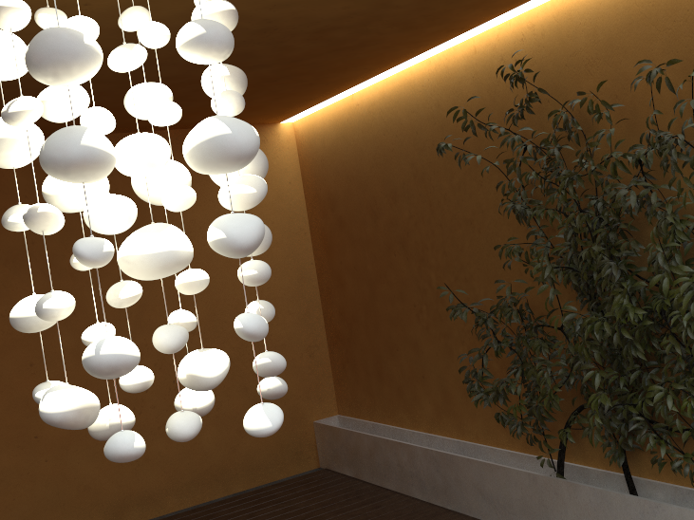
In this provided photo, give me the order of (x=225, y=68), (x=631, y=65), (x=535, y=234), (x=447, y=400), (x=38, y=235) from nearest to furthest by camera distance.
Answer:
(x=225, y=68)
(x=631, y=65)
(x=535, y=234)
(x=447, y=400)
(x=38, y=235)

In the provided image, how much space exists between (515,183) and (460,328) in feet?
3.85

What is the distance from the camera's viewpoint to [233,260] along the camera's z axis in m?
7.05

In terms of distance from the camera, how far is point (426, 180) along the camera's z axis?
5741 mm

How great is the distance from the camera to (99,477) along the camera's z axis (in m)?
6.44

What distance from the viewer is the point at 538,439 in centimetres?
511

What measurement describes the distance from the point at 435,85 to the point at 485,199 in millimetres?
870

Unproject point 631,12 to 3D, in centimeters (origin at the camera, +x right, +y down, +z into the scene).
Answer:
(139, -121, 403)

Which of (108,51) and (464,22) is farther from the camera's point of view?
(464,22)

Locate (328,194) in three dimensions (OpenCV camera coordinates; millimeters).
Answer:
(-156, -550, 7012)

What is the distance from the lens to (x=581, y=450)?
4.79 metres

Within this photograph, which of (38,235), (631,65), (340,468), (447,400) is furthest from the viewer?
(340,468)

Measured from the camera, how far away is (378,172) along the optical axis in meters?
6.27

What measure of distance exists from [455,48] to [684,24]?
5.68ft

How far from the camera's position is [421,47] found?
5.20 m

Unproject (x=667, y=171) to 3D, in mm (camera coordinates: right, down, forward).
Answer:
(1542, -427, 3979)

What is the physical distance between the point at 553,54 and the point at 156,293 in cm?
370

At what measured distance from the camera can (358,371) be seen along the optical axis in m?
6.99

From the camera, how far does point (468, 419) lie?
5.72m

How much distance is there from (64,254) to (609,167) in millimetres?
4091

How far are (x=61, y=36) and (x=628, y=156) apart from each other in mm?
2861

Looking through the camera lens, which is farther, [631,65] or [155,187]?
[631,65]

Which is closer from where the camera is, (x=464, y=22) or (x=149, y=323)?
(x=464, y=22)
